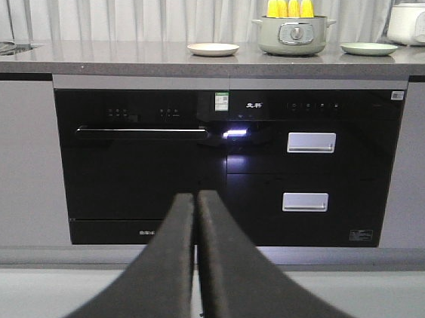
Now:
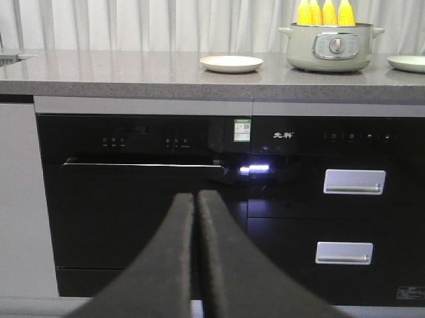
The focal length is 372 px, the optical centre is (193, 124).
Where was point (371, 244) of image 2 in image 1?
[326, 194]
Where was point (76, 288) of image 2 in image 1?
[87, 237]
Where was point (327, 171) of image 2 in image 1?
[290, 134]
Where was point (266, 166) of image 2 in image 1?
[244, 131]
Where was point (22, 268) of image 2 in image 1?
[40, 221]
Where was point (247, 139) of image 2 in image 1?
[226, 109]
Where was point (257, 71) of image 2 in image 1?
[233, 55]
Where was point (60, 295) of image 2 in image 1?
[73, 243]
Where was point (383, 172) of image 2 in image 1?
[334, 135]
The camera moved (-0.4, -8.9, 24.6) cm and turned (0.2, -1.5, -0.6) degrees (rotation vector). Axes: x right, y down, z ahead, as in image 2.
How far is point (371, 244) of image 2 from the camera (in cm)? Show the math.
Same point in image 1: (326, 194)
Lens distortion: small
With the camera's turn undone = (326, 194) rotated by (-0.2, 1.5, 0.6) degrees = (336, 197)
Shift in y = 197 - 244 = -47 px
Pixels from centre = 197 - 124 = 73 px
Depth = (focal length · move down - pixels from centre · move ahead) / shift = (372 · (-8.9) - 73 · 24.6) / (-47) = (-3310.8 - 1795.8) / (-47) = -5106.6 / (-47) = 108.7 cm
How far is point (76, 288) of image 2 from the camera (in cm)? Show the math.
Same point in image 1: (87, 237)
Lens distortion: small
With the camera's turn undone = (87, 237) rotated by (-0.2, 1.5, 0.6) degrees = (96, 237)
Shift in y = 237 - 288 = -51 px
Pixels from centre = 237 - 124 = 113 px
Depth = (focal length · move down - pixels from centre · move ahead) / shift = (372 · (-8.9) - 113 · 24.6) / (-51) = (-3310.8 - 2779.8) / (-51) = -6090.6 / (-51) = 119.4 cm
